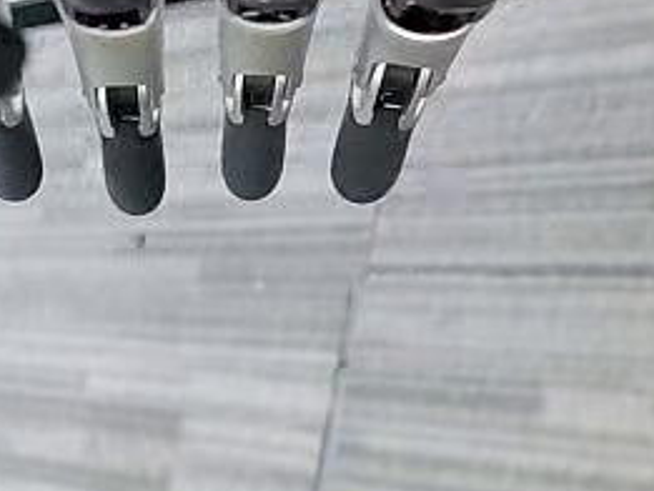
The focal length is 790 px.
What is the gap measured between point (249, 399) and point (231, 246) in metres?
0.163

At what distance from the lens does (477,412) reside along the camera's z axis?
0.704 meters

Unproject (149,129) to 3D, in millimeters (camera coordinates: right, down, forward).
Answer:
(-38, -26, 172)

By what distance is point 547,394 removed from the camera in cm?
69.9

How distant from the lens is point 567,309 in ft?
2.371

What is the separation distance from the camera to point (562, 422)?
0.688 meters

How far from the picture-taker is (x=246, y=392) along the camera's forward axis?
755 millimetres

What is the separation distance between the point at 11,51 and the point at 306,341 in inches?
27.41

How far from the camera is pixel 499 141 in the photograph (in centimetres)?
79.6

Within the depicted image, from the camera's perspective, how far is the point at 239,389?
0.756 m

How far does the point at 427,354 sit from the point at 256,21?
61.2 cm

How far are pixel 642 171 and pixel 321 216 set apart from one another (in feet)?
0.850

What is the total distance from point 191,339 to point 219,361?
4.0cm

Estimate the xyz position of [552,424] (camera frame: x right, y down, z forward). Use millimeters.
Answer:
(174, 146, 688)

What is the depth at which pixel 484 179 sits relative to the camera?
0.785 m

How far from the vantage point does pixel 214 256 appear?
32.34 inches

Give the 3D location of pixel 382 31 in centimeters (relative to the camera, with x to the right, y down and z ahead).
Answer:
(0.8, -3.4, 14.3)

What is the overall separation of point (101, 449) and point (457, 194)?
0.418 metres
